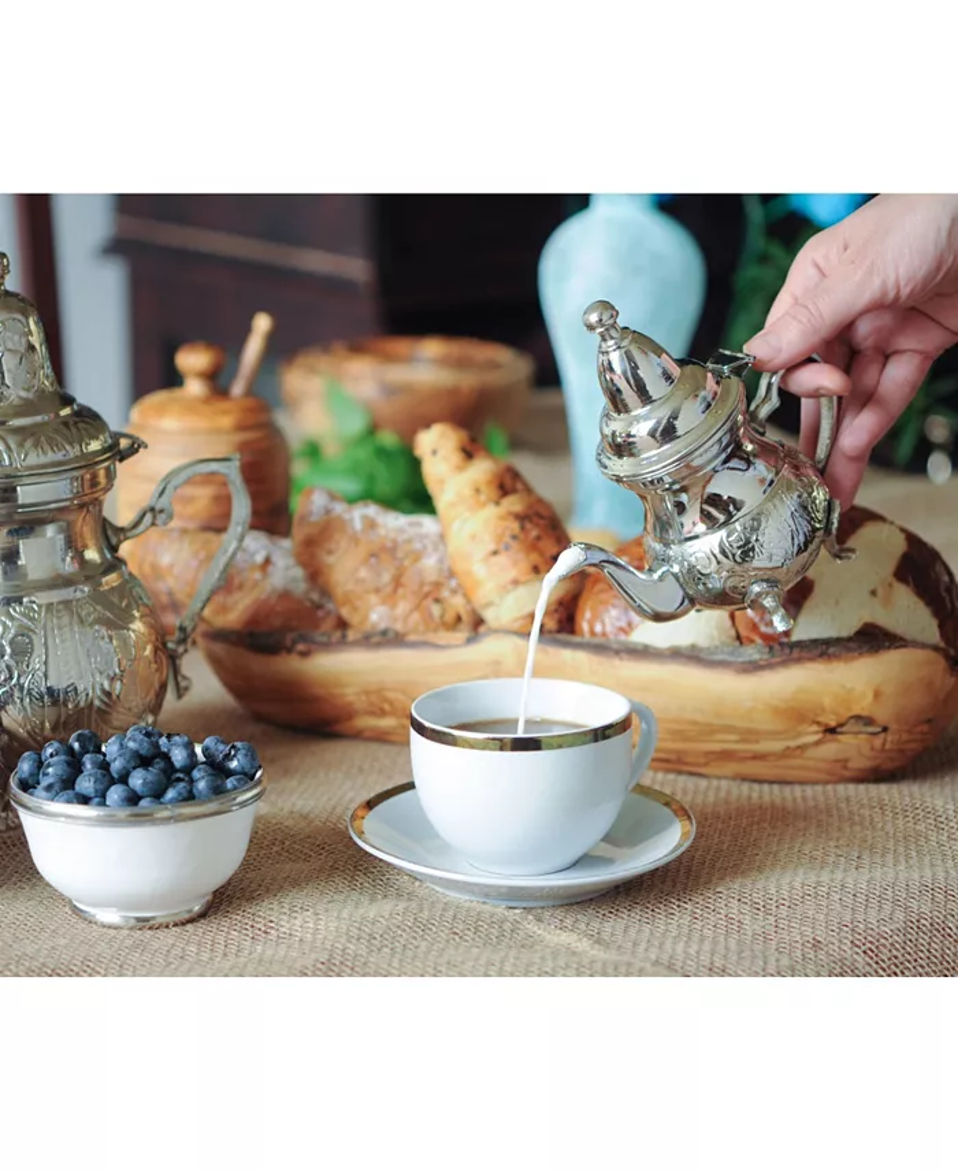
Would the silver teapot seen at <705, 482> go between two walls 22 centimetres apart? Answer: Yes.
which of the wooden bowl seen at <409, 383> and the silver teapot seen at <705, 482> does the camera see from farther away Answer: My answer is the wooden bowl.
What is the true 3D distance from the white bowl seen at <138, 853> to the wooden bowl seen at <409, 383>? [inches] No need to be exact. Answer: It comes to 26 inches.
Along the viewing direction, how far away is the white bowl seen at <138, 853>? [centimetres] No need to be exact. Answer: I'd estimate 101 centimetres.
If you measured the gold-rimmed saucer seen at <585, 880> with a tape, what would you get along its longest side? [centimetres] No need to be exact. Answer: Roughly 15 centimetres.
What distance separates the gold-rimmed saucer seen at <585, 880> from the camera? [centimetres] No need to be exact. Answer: The depth is 103 centimetres.
